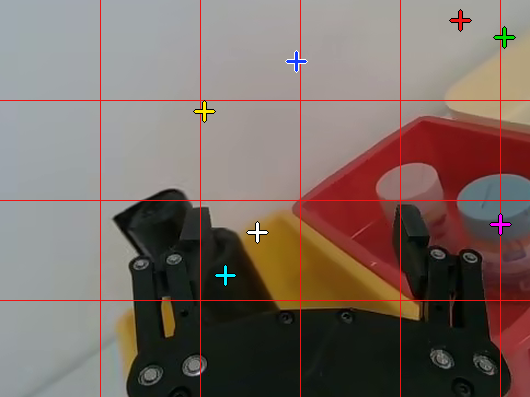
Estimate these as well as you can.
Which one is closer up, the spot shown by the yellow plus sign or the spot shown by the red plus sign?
The spot shown by the yellow plus sign
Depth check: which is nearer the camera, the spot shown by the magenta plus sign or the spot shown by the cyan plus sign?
The spot shown by the cyan plus sign
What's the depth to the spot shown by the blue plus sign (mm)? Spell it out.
Four hundred seventy-seven millimetres
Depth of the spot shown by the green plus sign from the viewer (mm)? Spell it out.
Five hundred seventy-nine millimetres
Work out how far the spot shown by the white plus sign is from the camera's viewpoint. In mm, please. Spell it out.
Four hundred eleven millimetres
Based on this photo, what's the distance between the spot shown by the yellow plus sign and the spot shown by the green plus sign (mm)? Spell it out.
Four hundred forty-four millimetres
